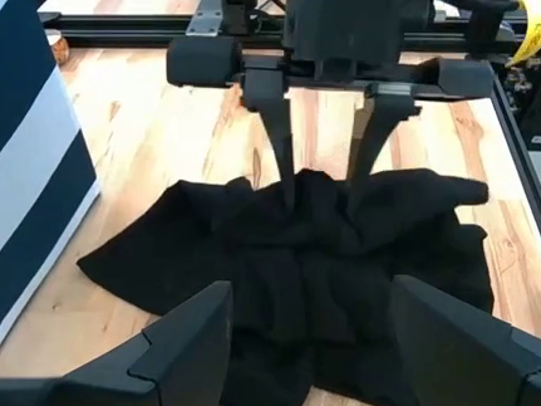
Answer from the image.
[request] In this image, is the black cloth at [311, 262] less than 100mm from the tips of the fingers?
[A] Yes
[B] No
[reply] B
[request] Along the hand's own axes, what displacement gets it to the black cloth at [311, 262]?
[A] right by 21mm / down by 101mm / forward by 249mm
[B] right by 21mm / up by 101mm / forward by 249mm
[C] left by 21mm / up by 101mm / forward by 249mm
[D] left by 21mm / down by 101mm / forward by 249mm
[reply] A
